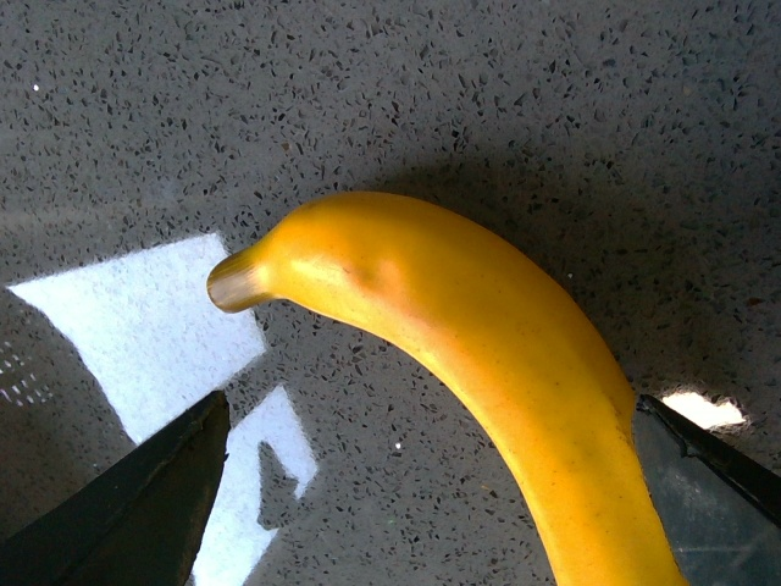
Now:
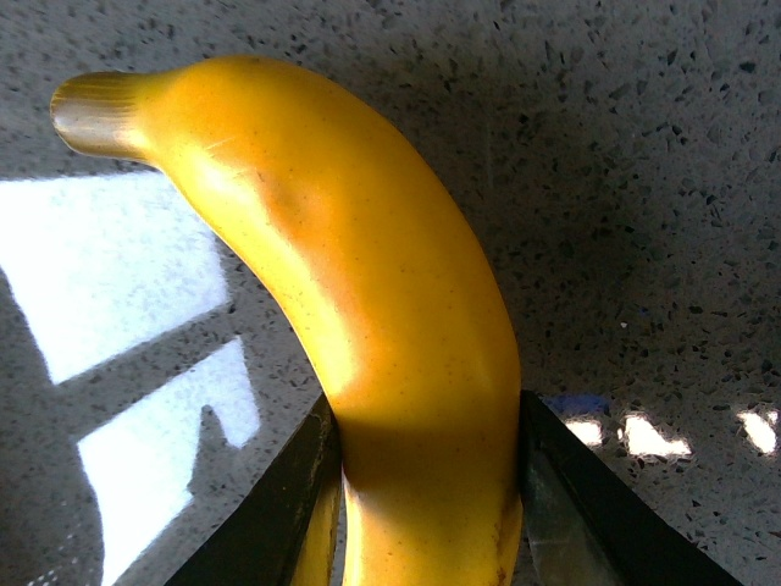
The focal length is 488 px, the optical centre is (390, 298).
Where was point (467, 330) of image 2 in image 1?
moved
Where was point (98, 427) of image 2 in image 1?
hidden
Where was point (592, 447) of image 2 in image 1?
on the gripper
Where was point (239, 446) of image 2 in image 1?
[295, 475]
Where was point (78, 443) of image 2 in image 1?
hidden
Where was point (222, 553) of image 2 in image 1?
on the gripper
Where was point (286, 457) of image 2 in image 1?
on the gripper
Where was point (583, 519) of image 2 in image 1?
on the gripper
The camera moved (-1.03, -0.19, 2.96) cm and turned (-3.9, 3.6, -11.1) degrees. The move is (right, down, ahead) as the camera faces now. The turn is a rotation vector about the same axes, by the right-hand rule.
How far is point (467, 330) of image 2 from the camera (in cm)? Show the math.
In image 1: it moved, so can't triangulate
Depth ≈ 8.1 cm
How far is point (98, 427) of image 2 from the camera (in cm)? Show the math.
In image 1: hidden, so can't triangulate
Depth ≈ 16.5 cm
